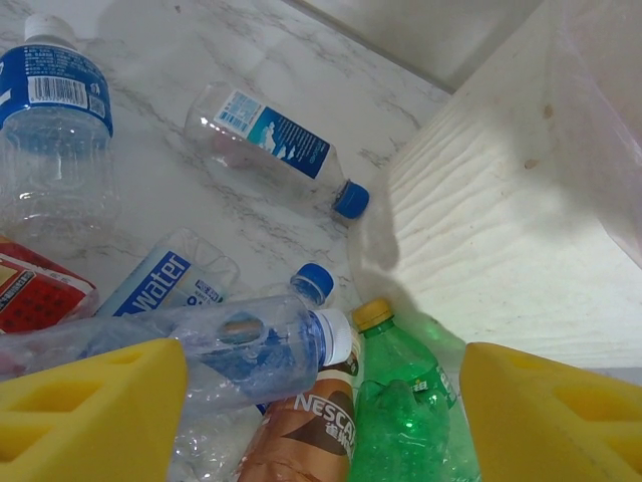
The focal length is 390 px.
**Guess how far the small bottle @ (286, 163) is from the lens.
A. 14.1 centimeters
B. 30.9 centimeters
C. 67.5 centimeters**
B. 30.9 centimeters

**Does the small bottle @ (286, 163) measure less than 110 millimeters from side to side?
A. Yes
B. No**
A. Yes

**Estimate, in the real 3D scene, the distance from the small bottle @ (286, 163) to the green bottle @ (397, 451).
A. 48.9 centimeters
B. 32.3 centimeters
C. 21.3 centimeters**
C. 21.3 centimeters

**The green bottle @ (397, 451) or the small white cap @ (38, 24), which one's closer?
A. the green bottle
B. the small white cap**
A. the green bottle

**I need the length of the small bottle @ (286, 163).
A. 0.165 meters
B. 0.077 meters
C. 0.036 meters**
A. 0.165 meters

